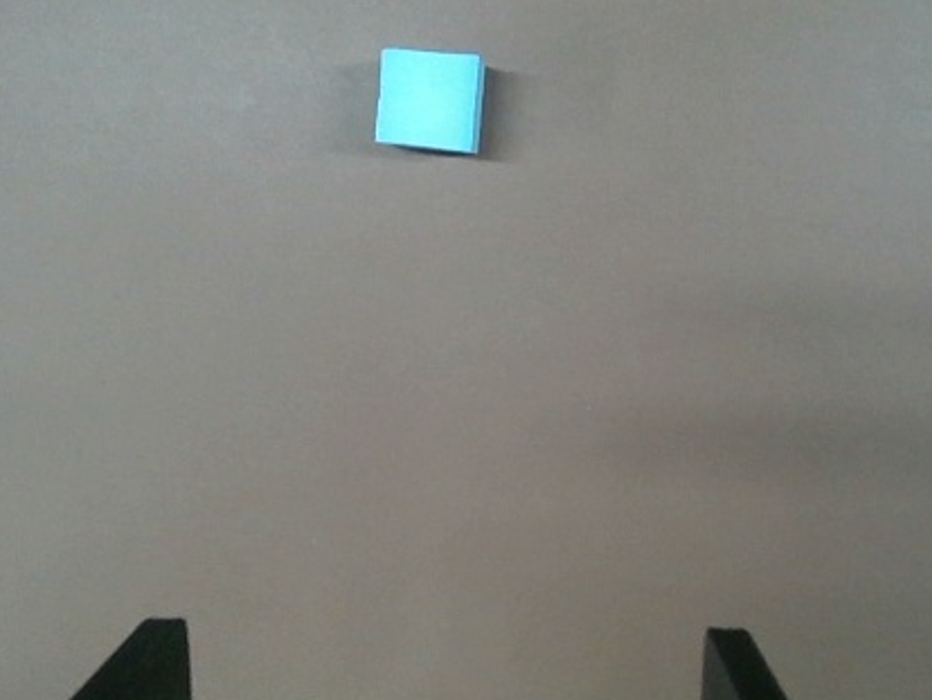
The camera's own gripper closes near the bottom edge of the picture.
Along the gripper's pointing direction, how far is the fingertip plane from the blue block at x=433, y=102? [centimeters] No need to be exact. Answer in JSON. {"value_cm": 39}
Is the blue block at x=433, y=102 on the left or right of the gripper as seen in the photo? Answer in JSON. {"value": "left"}
